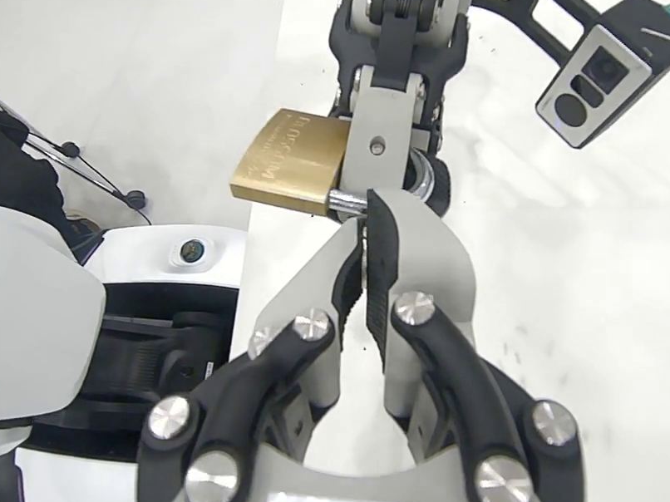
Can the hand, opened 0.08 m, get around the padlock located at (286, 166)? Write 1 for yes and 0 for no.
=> 1
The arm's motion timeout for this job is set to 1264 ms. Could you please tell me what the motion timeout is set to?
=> The motion timeout is set to 1264 ms.
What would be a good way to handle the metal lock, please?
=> Grip it firmly by its body.
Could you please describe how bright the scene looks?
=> The scene is brightly lit, with the pale surface on the right looking nearly washed out.
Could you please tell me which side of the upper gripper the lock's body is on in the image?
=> The lock's body is to the left of the upper gripper.
